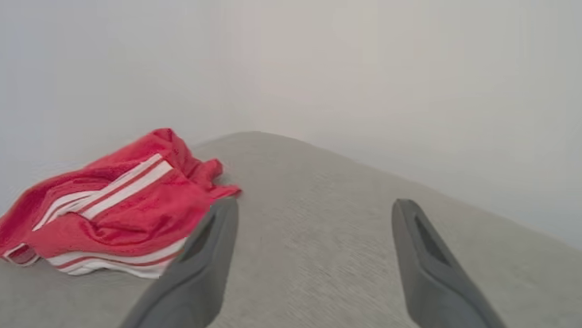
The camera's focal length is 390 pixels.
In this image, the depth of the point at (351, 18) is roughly 22 in.
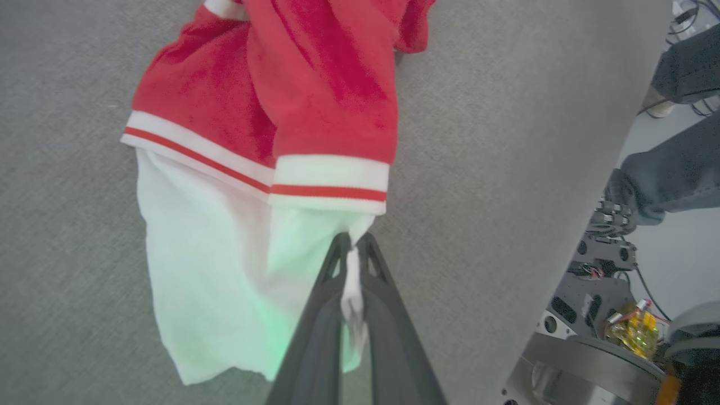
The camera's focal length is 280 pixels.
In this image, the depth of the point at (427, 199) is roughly 7 in.
